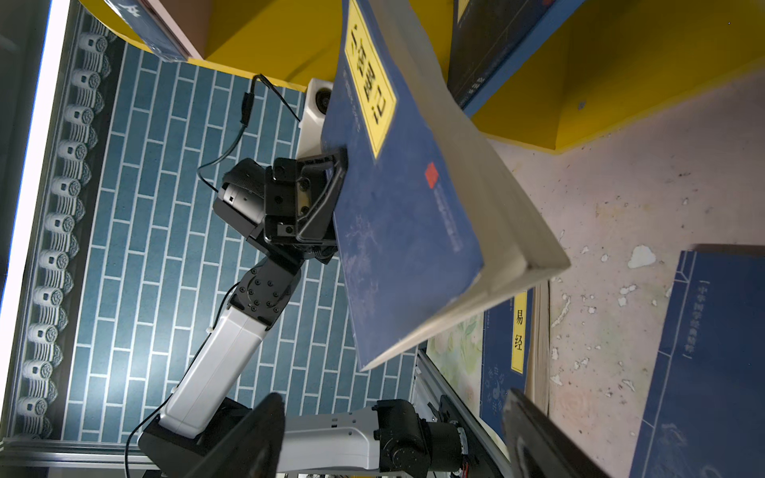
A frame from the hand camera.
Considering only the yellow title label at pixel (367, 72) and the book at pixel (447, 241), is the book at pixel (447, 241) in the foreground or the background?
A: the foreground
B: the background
A: the foreground
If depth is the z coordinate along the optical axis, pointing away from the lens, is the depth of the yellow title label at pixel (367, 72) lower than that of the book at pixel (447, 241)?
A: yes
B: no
B: no
